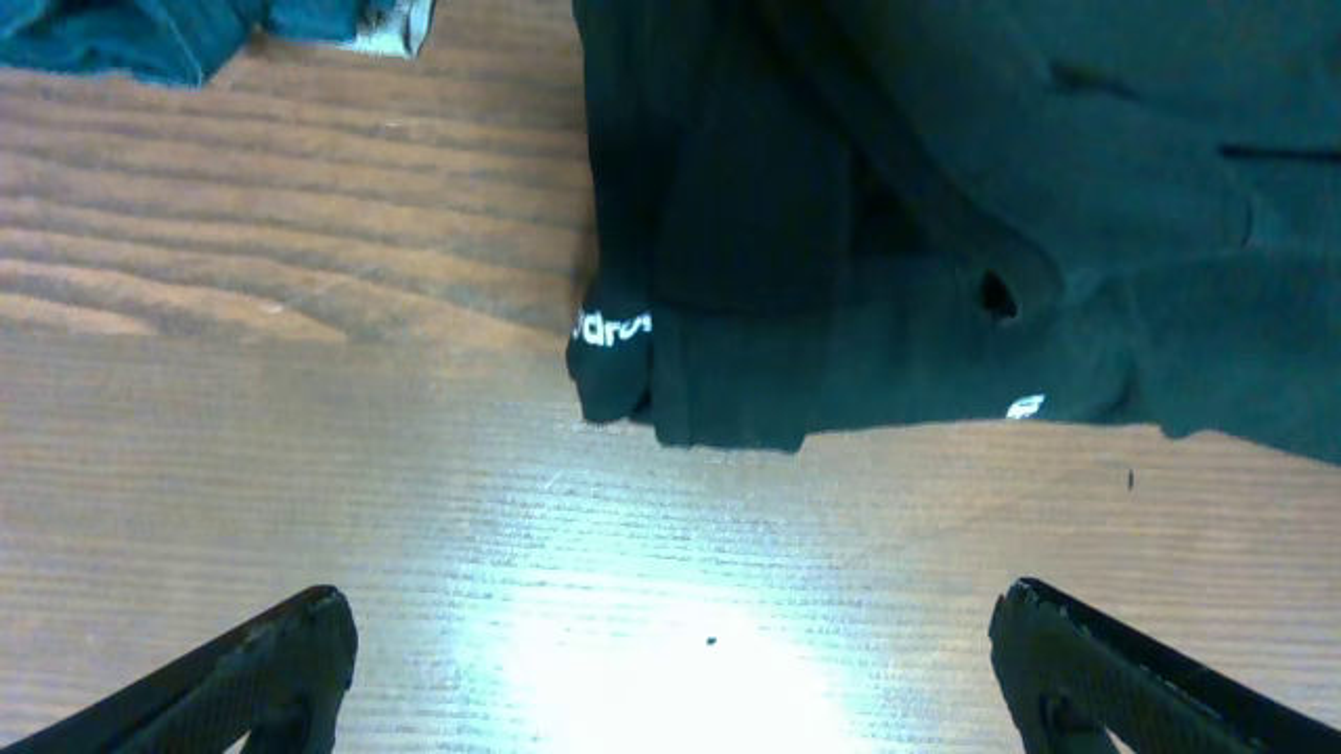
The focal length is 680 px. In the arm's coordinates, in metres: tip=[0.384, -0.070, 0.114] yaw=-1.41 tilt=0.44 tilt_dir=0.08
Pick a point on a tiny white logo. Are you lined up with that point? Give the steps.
Tiny white logo: pixel (598, 331)
Going straight down, the gripper lands at: (657, 474)
Error right in the picture ≈ -0.018 m
Error up in the picture ≈ 0.044 m
Picture right, in the arm's axes = (cos(yaw), sin(yaw)) = (cos(-1.41), sin(-1.41)) = (0.160, -0.987)
Picture up, in the arm's axes = (-sin(yaw), cos(yaw)) = (0.987, 0.160)
Move = error right · picture right + error up · picture up = -0.018 · (0.160, -0.987) + 0.044 · (0.987, 0.160) = (0.041, 0.025) m
Target = tip + move = (0.384, -0.070) + (0.041, 0.025) = (0.425, -0.045) m
Distance to move = √(0.041² + 0.025²) = 0.048 m
Lined up (within 0.02 m)? 0.048 ≥ 0.02, so no
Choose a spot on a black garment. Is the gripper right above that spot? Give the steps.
Black garment: pixel (971, 208)
Going straight down, the gripper lands at: (657, 474)
Error right in the picture ≈ 0.089 m
Error up in the picture ≈ 0.082 m
Picture right, in the arm's axes = (cos(yaw), sin(yaw)) = (cos(-1.41), sin(-1.41)) = (0.160, -0.987)
Picture up, in the arm's axes = (-sin(yaw), cos(yaw)) = (0.987, 0.160)
Move = error right · picture right + error up · picture up = 0.089 · (0.160, -0.987) + 0.082 · (0.987, 0.160) = (0.095, -0.075) m
Target = tip + move = (0.384, -0.070) + (0.095, -0.075) = (0.479, -0.145) m
Distance to move = √(0.095² + (-0.075)²) = 0.121 m
Lined up (within 0.02 m)? 0.121 ≥ 0.02, so no
